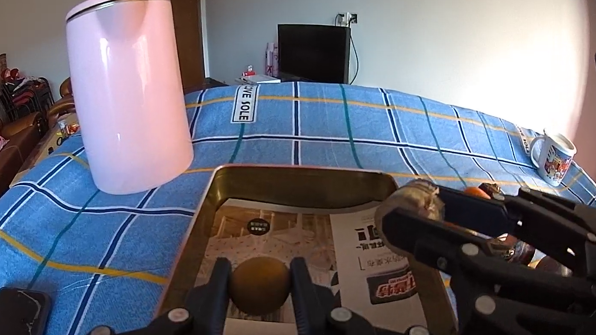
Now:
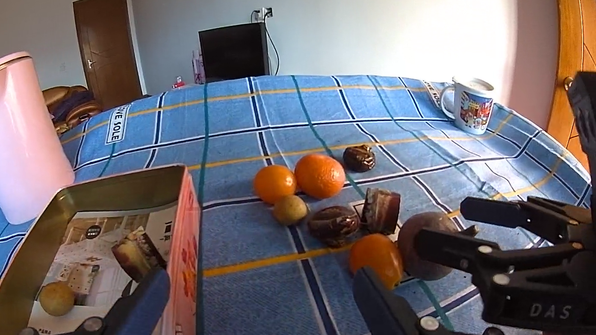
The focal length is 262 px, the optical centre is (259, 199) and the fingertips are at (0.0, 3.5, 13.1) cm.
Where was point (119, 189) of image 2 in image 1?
[299, 181]
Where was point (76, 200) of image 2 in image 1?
[234, 184]
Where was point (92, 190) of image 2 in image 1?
[262, 176]
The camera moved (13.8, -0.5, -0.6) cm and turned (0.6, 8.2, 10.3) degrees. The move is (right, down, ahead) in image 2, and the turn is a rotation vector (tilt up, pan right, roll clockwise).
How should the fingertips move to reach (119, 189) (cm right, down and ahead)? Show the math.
Match in image 1: (299, 181)
Lens distortion: too large to triangulate
Depth by eye ≈ 22.7 cm
Right of the camera ≈ -13.5 cm
Down from the camera ≈ -1.0 cm
From the fingertips = (right, down, depth) - fingertips = (-13.5, -1.0, 22.7) - (0.0, 3.5, 13.1) = (-13.5, -4.5, 9.6) cm
Between the fingers? no
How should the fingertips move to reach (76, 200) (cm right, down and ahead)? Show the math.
Match in image 1: (234, 184)
Lens distortion: too large to triangulate
Depth by eye ≈ 22.7 cm
Right of the camera ≈ -19.3 cm
Down from the camera ≈ 0.1 cm
From the fingertips = (right, down, depth) - fingertips = (-19.3, 0.1, 22.7) - (0.0, 3.5, 13.1) = (-19.3, -3.4, 9.6) cm
Between the fingers? no
